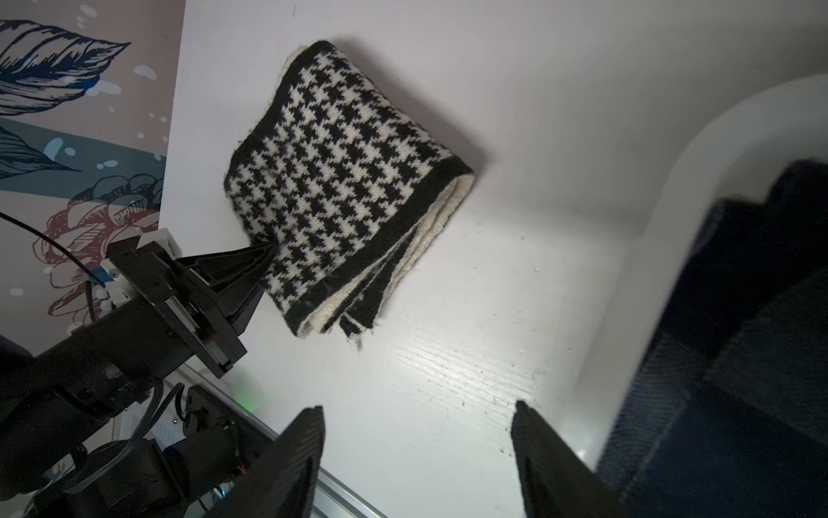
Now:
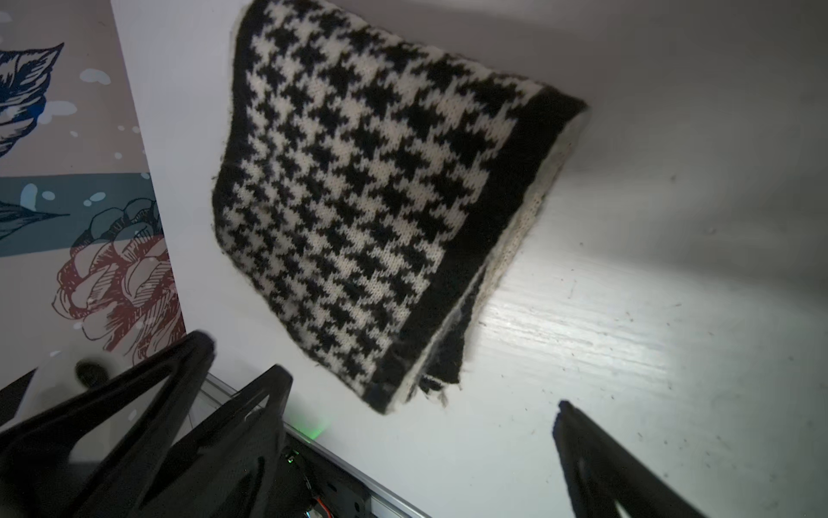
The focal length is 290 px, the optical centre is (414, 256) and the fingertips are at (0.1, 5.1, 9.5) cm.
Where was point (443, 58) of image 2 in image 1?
[407, 123]
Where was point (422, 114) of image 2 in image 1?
[388, 149]
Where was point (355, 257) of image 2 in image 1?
[324, 220]
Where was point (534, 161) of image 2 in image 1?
[436, 190]
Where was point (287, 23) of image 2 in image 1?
[326, 70]
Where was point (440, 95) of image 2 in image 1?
[399, 142]
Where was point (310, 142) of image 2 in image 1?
[319, 141]
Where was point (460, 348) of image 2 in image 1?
[378, 300]
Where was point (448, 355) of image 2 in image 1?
[367, 301]
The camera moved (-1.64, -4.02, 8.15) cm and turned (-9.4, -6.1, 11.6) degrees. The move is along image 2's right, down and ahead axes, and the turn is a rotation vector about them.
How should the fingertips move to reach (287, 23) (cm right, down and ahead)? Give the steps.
Match in image 1: (326, 70)
Lens distortion: small, but non-square pixels can throw off triangulation
Depth ≈ 15.4 cm
Right of the camera ≈ -6.8 cm
Down from the camera ≈ -11.5 cm
From the fingertips = (right, down, depth) − fingertips = (-6.8, -11.5, 15.4) − (0.1, 5.1, 9.5) = (-6.9, -16.6, 5.9) cm
Between the fingers? no
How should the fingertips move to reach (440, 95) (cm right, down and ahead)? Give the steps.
Match in image 1: (399, 142)
Lens distortion: small, but non-square pixels can throw off triangulation
Depth ≈ 12.1 cm
Right of the camera ≈ 1.1 cm
Down from the camera ≈ -6.3 cm
From the fingertips = (right, down, depth) − fingertips = (1.1, -6.3, 12.1) − (0.1, 5.1, 9.5) = (1.0, -11.4, 2.6) cm
Between the fingers? no
